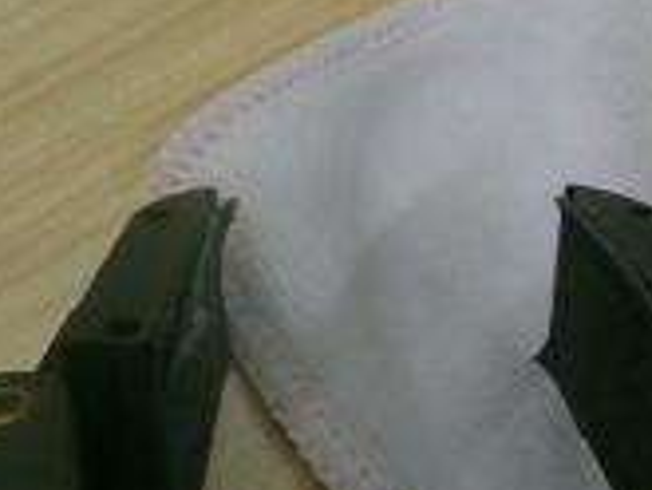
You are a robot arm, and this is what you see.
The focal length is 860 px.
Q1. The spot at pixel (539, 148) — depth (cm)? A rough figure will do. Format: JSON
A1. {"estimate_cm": 12}

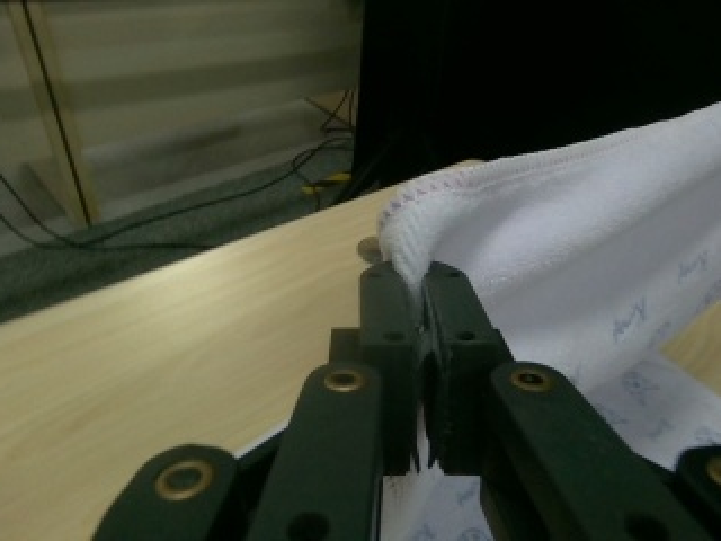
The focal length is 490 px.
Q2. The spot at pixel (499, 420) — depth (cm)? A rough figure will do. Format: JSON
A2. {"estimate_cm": 7}

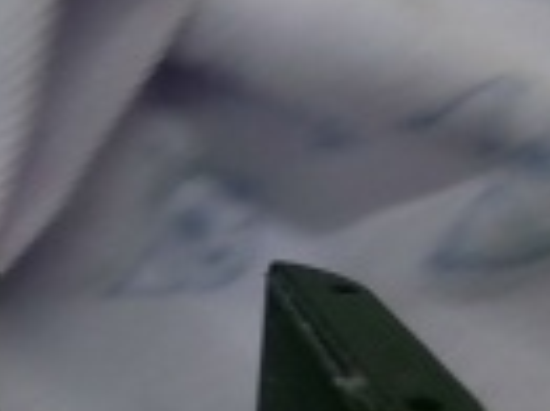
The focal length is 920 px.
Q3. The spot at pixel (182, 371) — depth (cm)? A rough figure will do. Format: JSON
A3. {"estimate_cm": 13}

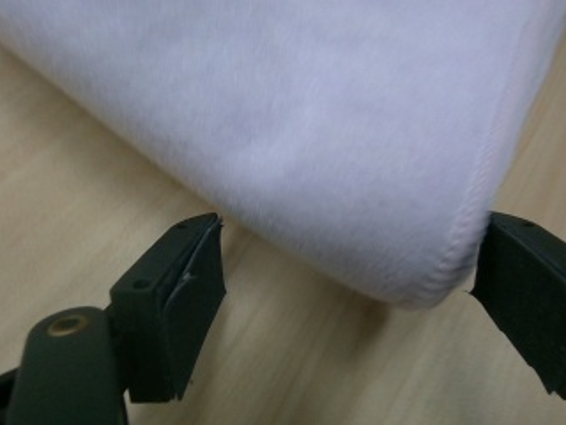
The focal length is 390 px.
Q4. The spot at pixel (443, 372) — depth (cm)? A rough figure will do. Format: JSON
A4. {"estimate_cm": 12}

